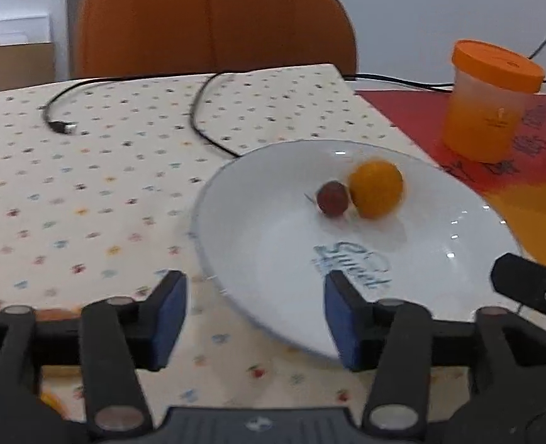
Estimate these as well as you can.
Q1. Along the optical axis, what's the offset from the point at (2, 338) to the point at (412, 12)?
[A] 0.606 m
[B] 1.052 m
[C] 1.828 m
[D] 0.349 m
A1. B

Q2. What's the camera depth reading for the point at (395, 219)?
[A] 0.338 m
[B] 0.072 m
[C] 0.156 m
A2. A

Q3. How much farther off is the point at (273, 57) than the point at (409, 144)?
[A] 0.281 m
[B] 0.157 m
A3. A

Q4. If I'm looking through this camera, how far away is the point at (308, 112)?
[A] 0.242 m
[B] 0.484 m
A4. B

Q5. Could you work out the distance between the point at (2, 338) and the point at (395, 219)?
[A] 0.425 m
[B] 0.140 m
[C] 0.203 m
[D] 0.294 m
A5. D

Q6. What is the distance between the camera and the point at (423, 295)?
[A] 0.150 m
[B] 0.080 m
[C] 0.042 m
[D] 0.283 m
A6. D

